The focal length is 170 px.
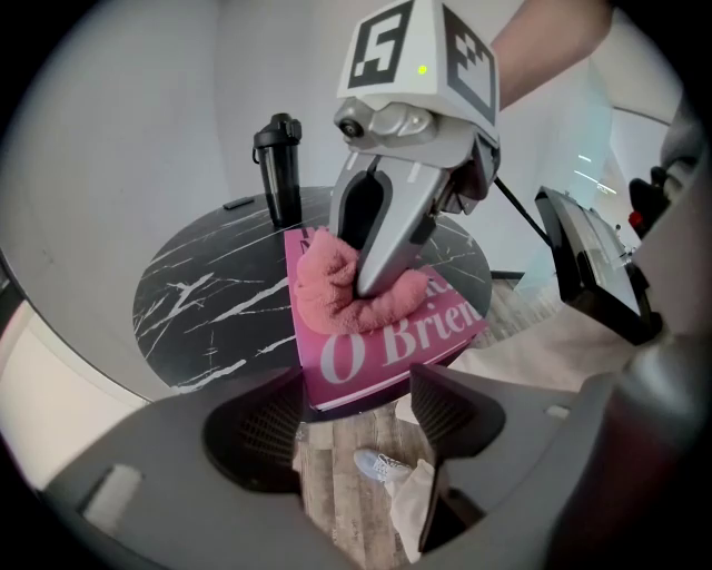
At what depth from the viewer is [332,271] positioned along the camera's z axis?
12.4 cm

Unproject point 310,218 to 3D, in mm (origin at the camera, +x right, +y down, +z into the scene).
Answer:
(-102, -151, 368)

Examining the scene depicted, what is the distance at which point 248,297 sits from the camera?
0.18 meters

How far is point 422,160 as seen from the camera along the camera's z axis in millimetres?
93

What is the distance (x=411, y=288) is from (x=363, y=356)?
0.07 meters

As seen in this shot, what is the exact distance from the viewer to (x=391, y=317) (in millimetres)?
133

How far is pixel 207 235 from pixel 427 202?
1.477 feet

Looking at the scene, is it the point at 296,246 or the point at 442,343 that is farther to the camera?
the point at 296,246

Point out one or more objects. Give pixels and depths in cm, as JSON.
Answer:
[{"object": "book", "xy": [389, 351], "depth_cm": 11.2}, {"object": "cloth", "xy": [339, 295], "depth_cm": 12.3}, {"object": "black tumbler", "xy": [279, 168], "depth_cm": 26.1}]

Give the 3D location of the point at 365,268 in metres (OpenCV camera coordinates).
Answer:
(0.008, -0.011, 0.126)

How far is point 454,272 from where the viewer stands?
0.24 meters

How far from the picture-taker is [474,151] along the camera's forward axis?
7.7 centimetres

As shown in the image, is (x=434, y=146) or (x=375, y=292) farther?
(x=375, y=292)

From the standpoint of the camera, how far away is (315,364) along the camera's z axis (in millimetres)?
102

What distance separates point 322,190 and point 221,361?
0.63m

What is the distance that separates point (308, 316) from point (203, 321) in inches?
5.52

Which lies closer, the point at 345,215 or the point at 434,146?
the point at 434,146

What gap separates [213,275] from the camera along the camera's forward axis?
208 millimetres
